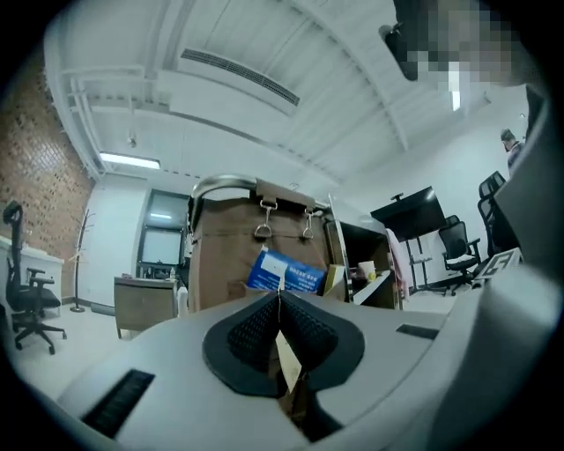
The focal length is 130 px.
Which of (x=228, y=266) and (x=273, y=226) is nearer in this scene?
(x=228, y=266)

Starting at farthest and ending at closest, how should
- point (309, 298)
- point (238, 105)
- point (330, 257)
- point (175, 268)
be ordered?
1. point (175, 268)
2. point (238, 105)
3. point (330, 257)
4. point (309, 298)

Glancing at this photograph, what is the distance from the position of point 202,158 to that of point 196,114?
3.016ft

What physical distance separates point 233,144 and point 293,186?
1808 mm

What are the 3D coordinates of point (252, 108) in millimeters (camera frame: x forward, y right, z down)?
(1287, -342, -1390)

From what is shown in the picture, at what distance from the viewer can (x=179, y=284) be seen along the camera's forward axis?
1446mm

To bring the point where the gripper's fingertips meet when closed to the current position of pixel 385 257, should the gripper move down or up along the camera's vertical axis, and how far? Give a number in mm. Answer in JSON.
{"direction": "down", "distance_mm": 181}

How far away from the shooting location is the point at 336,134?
6.728ft

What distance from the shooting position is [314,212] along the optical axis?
0.354m

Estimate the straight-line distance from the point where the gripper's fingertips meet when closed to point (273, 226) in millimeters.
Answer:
143

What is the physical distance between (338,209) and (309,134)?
230.4 centimetres

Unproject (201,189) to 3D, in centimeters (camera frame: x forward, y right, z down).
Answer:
(20.2, -13.4, -5.8)

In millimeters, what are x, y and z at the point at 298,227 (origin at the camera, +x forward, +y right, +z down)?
(278, 37, 8)

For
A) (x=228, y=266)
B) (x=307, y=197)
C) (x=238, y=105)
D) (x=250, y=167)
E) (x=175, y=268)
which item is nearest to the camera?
(x=228, y=266)

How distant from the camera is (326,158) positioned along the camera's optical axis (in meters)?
2.661

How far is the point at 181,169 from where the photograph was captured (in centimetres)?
210.1

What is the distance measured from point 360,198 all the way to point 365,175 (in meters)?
0.652

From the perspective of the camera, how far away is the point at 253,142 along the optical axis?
1904 millimetres

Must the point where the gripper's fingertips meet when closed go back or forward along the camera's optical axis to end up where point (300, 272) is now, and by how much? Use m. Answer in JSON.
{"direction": "forward", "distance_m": 0.071}

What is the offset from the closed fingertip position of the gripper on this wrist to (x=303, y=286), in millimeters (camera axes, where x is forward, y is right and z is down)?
(65, 24, 35)

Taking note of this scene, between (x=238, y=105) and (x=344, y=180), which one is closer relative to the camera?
(x=238, y=105)

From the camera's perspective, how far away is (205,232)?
0.209 metres

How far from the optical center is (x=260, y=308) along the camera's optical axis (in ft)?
0.248

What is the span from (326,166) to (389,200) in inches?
64.00

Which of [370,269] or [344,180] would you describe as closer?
[370,269]

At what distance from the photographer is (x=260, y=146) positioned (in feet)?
6.660

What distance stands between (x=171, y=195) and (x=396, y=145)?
5.386 meters
